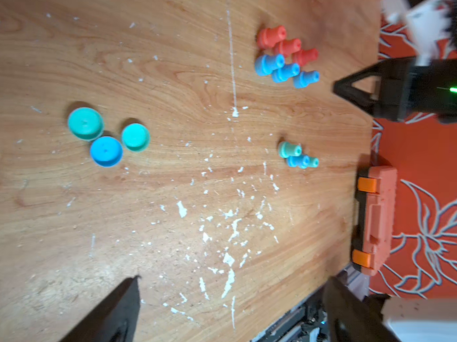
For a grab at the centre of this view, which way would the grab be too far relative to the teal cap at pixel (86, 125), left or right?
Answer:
right
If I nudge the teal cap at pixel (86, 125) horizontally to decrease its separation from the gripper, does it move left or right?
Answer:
right
